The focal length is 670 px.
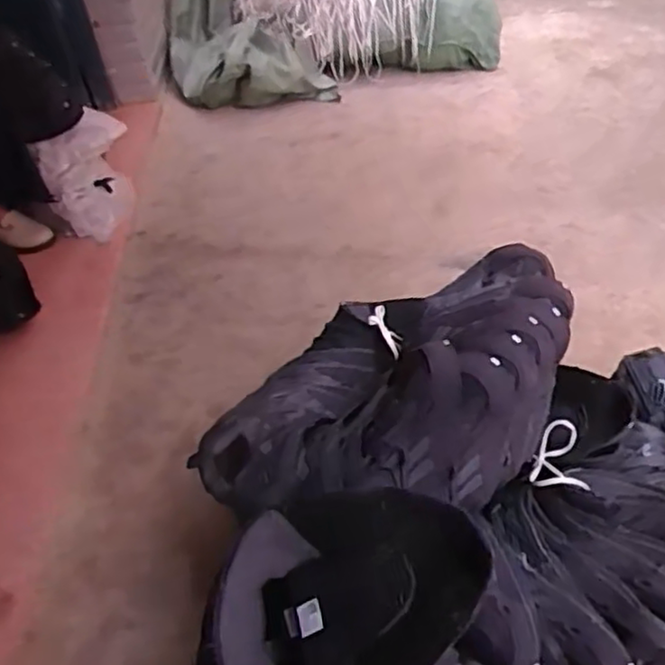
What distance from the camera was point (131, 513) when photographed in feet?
3.67

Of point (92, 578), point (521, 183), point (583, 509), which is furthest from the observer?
point (521, 183)

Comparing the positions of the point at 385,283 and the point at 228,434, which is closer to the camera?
the point at 228,434

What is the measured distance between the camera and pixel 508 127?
2.22m

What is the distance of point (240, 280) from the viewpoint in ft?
5.15

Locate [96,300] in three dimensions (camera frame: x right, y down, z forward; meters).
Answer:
(-0.548, -0.075, 1.556)

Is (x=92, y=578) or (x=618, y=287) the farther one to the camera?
(x=618, y=287)

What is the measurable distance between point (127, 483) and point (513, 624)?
677 mm

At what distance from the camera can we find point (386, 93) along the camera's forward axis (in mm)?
2444

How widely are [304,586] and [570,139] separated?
194.0 cm

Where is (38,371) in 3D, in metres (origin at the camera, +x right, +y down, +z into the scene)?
(-0.609, 0.080, 1.390)

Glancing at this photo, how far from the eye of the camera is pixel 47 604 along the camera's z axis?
3.197 feet

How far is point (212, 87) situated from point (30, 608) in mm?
1868

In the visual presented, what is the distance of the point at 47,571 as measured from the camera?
105.3cm

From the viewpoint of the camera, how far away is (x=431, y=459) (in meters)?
0.77

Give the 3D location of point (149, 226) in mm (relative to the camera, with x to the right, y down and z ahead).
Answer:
(-485, -279, 1772)

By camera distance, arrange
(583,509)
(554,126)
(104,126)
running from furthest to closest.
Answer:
1. (554,126)
2. (104,126)
3. (583,509)

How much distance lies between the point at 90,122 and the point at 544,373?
1.32 metres

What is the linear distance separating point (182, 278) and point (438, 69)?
1466 mm

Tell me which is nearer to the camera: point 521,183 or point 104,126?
point 104,126

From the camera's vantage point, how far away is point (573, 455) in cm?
90.3

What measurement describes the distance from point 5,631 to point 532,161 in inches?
71.85

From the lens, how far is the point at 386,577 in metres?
0.55
